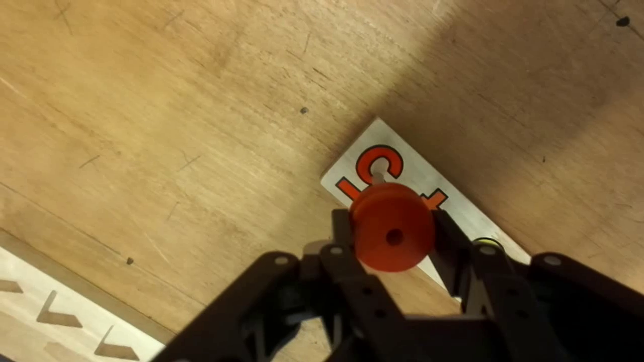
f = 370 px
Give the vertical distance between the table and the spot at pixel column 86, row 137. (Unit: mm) It's 0mm up.
